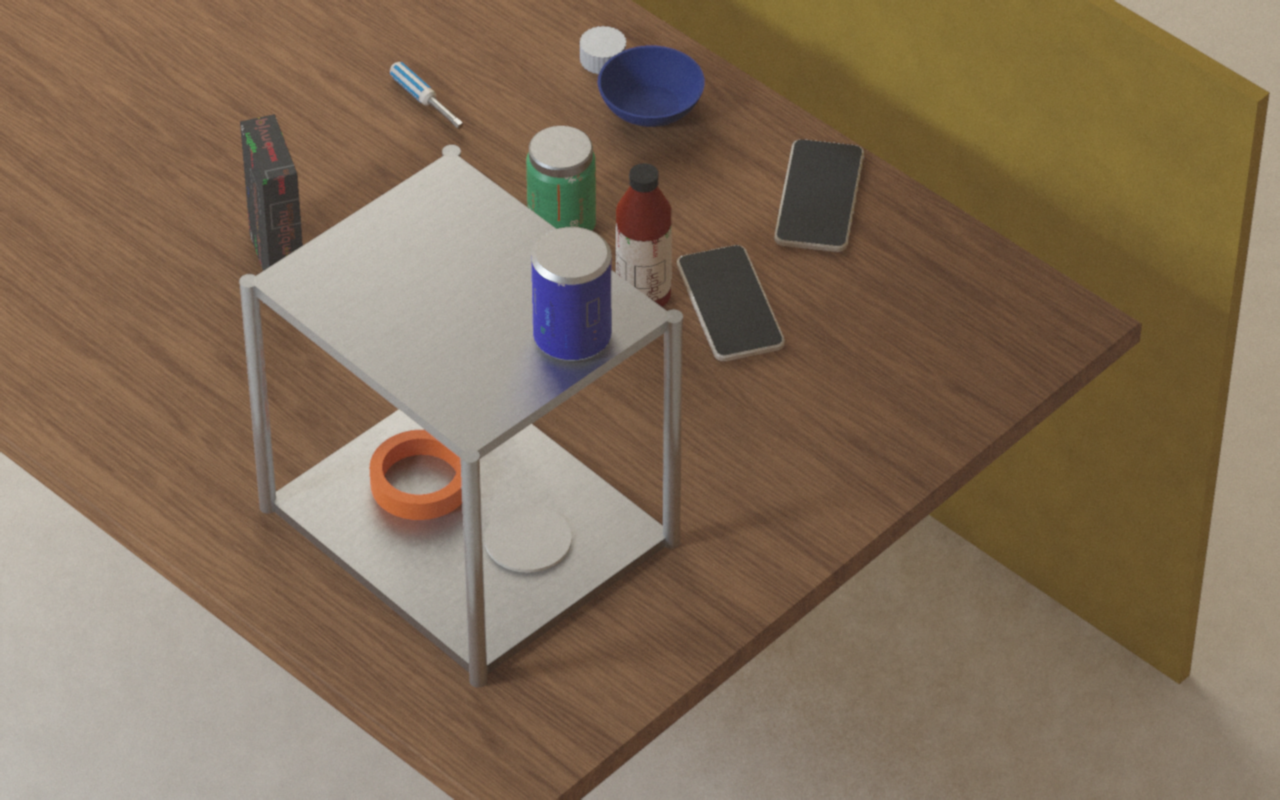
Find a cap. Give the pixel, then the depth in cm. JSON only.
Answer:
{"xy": [600, 47], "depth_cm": 500.9}

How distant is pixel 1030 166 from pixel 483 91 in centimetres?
60.4

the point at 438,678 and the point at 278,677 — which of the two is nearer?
the point at 438,678

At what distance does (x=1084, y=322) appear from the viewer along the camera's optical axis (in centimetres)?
475.5

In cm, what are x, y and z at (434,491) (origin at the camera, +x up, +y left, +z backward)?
(-9.2, 20.6, -457.2)

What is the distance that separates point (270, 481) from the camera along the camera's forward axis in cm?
453.8

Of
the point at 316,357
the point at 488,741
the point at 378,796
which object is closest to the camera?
the point at 488,741

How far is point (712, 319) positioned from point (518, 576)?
16.11 inches

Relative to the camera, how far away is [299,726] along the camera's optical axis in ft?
17.357

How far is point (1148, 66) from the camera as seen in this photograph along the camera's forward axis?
475.7 cm

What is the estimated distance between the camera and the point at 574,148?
4.771 metres

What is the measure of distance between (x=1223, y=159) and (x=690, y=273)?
1.862ft

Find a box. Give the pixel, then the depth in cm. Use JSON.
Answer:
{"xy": [270, 191], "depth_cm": 467.7}

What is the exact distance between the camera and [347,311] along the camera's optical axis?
4.315m

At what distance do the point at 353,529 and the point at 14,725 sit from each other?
90.8 cm

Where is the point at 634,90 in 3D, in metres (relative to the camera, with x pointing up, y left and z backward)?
(0.338, 0.006, -4.992)

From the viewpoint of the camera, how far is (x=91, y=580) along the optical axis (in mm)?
5444

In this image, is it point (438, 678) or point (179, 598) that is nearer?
point (438, 678)

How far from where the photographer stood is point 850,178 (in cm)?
489.1
